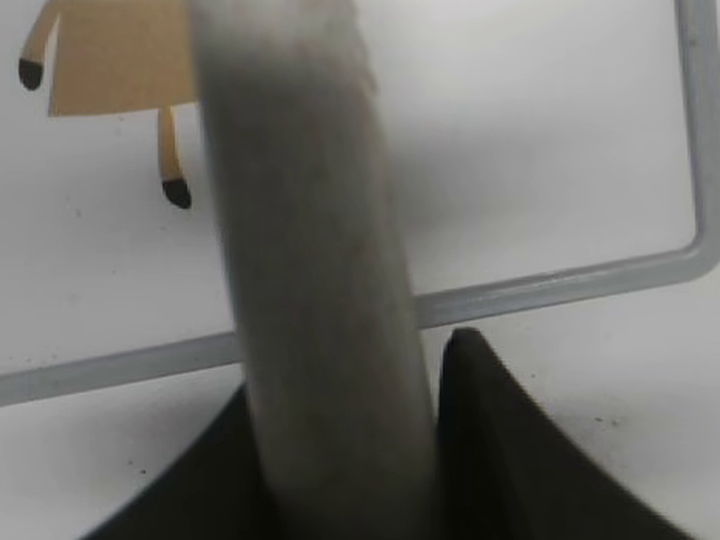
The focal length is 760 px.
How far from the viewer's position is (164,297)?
0.181 meters

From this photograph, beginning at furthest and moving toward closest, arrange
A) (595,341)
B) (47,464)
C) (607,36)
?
(47,464), (595,341), (607,36)

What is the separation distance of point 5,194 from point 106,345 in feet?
0.137

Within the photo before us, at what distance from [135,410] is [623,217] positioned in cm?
12.9

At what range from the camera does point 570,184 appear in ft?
0.544

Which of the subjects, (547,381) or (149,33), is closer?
(149,33)

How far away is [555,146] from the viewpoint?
0.535ft

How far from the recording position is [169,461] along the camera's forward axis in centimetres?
20.3

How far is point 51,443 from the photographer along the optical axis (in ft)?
0.667

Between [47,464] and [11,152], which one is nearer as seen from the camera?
[11,152]

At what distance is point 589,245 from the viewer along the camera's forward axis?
17.0 centimetres

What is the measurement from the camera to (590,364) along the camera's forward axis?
0.185 meters

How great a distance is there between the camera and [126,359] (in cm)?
18.7

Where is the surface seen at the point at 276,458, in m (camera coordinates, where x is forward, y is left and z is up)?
(0.097, 0.010, -0.024)

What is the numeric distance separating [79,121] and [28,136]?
0.012 metres

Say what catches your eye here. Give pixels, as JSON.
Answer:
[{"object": "knife handle", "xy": [302, 209]}]

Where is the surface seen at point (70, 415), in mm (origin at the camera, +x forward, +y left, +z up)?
(200, 74, -37)
